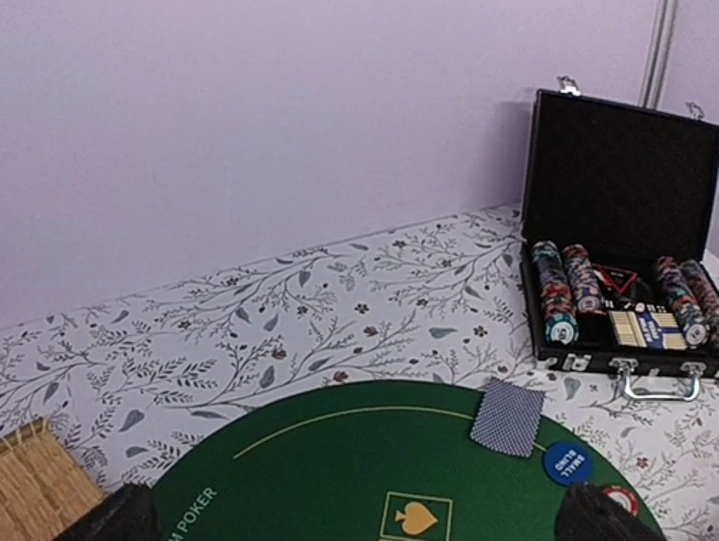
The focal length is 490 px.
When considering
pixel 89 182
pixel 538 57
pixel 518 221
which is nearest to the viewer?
pixel 89 182

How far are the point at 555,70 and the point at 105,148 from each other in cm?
63.9

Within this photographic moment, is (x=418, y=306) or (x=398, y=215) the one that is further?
(x=398, y=215)

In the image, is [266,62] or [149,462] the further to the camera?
[266,62]

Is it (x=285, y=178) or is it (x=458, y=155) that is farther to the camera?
(x=458, y=155)

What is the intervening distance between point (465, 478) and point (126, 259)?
46.8 cm

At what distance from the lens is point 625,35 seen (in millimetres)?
681

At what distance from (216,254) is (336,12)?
1.109 ft

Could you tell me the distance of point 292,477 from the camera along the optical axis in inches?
15.66

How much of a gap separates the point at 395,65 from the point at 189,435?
0.48 m

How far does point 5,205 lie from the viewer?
45.9cm

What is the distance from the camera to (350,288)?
608 mm

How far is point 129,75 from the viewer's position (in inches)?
17.72

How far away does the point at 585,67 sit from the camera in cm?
68.9

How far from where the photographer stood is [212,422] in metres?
0.44

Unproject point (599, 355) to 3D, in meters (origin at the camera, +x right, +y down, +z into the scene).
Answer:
(0.256, 0.090, 0.471)

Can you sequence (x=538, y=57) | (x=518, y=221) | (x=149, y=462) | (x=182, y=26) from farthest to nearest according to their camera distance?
(x=518, y=221), (x=538, y=57), (x=182, y=26), (x=149, y=462)

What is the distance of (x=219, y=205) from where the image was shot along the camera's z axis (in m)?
0.58

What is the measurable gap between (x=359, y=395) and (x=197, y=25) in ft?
1.38

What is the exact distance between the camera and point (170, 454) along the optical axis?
0.41 m

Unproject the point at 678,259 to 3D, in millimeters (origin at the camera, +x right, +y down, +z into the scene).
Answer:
(470, -16, 614)

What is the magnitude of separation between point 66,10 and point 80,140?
0.476 feet

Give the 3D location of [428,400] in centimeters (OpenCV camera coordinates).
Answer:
(6.8, 12.8, 46.9)
